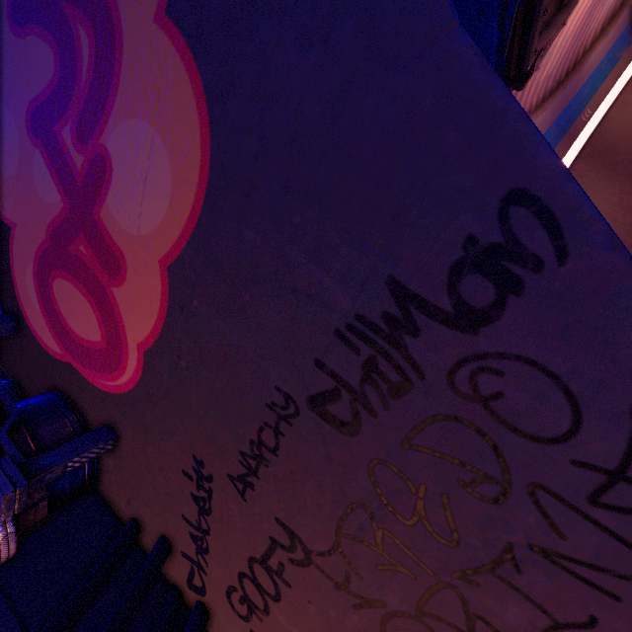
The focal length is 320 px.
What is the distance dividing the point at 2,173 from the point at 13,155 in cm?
36

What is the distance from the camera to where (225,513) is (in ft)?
9.03

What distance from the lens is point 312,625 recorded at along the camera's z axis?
2.49m

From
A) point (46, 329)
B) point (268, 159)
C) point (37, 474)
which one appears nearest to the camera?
point (268, 159)

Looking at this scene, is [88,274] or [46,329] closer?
[88,274]

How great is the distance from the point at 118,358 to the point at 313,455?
7.23 ft

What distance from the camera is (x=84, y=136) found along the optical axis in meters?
2.77

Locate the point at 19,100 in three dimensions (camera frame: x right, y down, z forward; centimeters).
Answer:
(-296, -215, 315)

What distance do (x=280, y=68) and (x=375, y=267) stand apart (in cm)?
127

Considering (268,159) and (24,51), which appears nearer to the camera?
(268,159)

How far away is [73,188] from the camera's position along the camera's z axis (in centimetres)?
298

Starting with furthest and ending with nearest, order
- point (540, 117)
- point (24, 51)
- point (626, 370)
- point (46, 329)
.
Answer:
point (540, 117)
point (46, 329)
point (24, 51)
point (626, 370)

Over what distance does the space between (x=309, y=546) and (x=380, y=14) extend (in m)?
3.31

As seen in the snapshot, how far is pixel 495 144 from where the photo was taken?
1412 millimetres

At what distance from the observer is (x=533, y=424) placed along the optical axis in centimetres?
153

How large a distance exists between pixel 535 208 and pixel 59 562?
4.92m

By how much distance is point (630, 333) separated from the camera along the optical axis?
1309 millimetres

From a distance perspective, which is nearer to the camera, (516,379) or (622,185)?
(516,379)

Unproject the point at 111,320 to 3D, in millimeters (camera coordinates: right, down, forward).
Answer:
(-1988, 43, 3066)

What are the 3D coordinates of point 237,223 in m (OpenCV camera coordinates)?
(-0.54, -0.63, 2.15)

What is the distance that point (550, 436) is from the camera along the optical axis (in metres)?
1.51

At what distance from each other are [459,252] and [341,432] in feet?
4.26

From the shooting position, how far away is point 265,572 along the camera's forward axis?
264 cm
